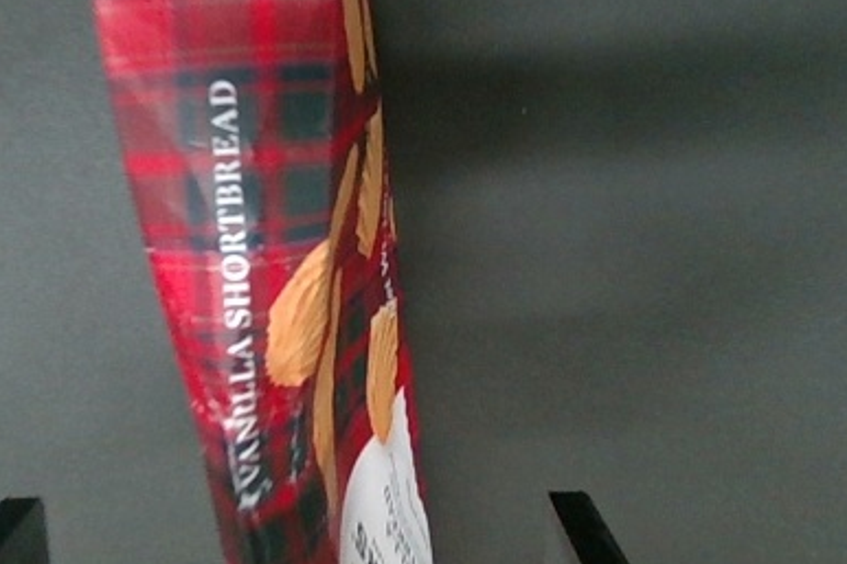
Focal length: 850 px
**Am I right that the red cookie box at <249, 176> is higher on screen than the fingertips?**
Yes.

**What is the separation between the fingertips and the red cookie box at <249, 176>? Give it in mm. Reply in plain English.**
Distance is 69 mm.

